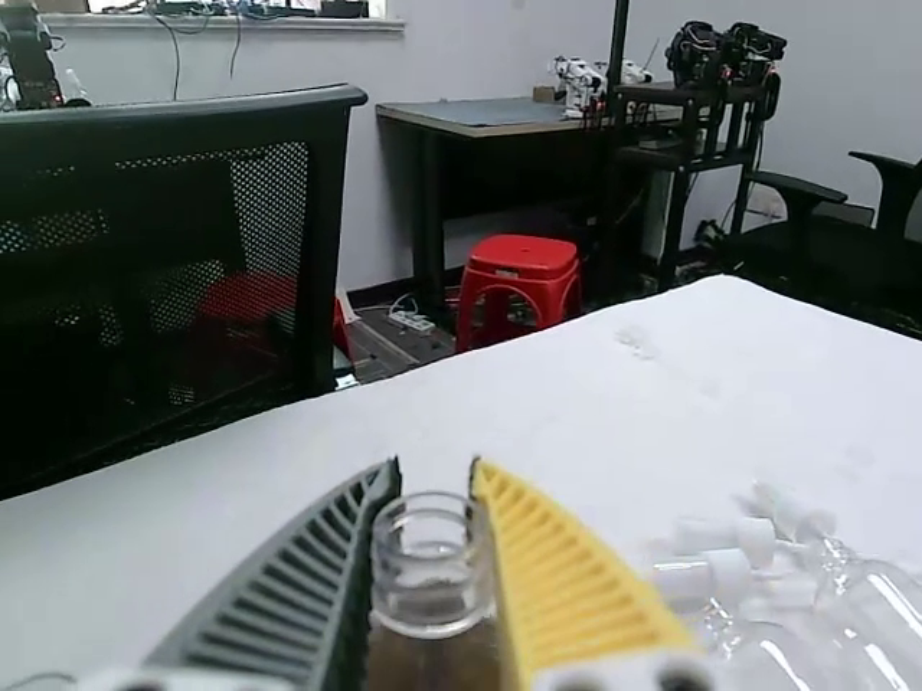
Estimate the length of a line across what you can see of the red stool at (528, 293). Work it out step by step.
Actual size: about 36.6 cm
Endpoints: (460, 293), (579, 293)
Size in the image = 579 - 460 = 119 px
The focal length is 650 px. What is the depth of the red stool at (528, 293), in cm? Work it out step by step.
Depth = focal length * actual size / size in the image = 650 * 36.6 / 119 = 199.9 cm
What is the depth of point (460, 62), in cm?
254.0
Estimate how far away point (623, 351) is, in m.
0.523
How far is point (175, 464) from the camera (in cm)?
39.4
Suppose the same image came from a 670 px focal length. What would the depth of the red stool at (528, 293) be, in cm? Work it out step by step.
Depth = focal length * actual size / size in the image = 670 * 36.6 / 119 = 206.1 cm
